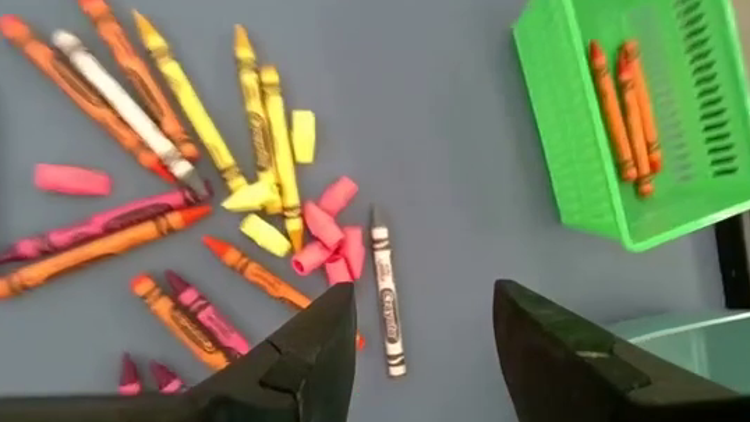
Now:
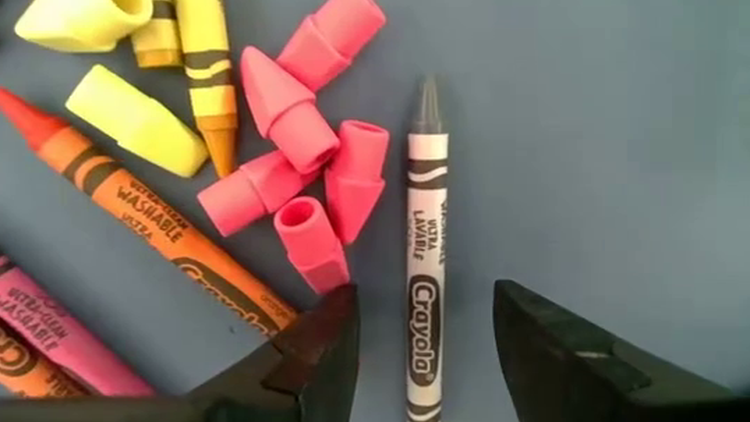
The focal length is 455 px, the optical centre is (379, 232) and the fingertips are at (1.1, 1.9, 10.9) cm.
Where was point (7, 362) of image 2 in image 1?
[208, 347]
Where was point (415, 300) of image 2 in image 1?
[384, 300]
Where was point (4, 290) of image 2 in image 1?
[207, 314]
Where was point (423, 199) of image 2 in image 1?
[381, 255]
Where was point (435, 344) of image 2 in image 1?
[396, 321]
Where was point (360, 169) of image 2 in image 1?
[354, 244]
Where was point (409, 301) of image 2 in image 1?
[381, 301]
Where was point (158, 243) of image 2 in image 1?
[270, 291]
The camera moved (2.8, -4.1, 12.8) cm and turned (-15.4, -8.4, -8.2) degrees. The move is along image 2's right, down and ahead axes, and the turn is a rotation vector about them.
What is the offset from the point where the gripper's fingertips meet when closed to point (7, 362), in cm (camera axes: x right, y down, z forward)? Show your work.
Match in image 1: (208, 347)
Lens distortion: small
Without the rotation = (208, 347) rotated by (15.4, 8.4, 8.2) degrees = (279, 201)
Shift in x = 279 - 7 = 272 px
Pixels from centre = 279 - 379 = -100 px
Depth = (focal length * move right - pixels from centre * move ahead) / shift = (455 * 2.8 - (-100) * 12.8) / 272 = (1274 - (-1280)) / 272 = 2554 / 272 = 9.4 cm
Right of the camera = (x - centre x) * depth / focal length = (7 - 379) * 9.4 / 455 = -7.7 cm
Down from the camera = (y - centre y) * depth / focal length = (362 - 232) * 9.4 / 455 = 2.7 cm
From the fingertips = (right, down, depth) - fingertips = (-7.7, 2.7, 9.4) - (1.1, 1.9, 10.9) = (-8.8, 0.8, -1.5) cm
Between the fingers? no
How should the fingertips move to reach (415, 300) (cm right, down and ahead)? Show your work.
Match in image 1: (384, 300)
Lens distortion: small
Without the rotation = (384, 300) rotated by (15.4, 8.4, 8.2) degrees = (450, 182)
Shift in y = 182 - 300 = -118 px
Pixels from centre = 182 - 232 = -50 px
Depth = (focal length * move down - pixels from centre * move ahead) / shift = (455 * (-4.1) - (-50) * 12.8) / (-118) = (-1865.5 - (-640)) / (-118) = -1225.5 / (-118) = 10.4 cm
Right of the camera = (x - centre x) * depth / focal length = (415 - 379) * 10.4 / 455 = 0.8 cm
Down from the camera = (y - centre y) * depth / focal length = (300 - 232) * 10.4 / 455 = 1.6 cm
From the fingertips = (right, down, depth) - fingertips = (0.8, 1.6, 10.4) - (1.1, 1.9, 10.9) = (-0.3, -0.3, -0.5) cm
Between the fingers? yes
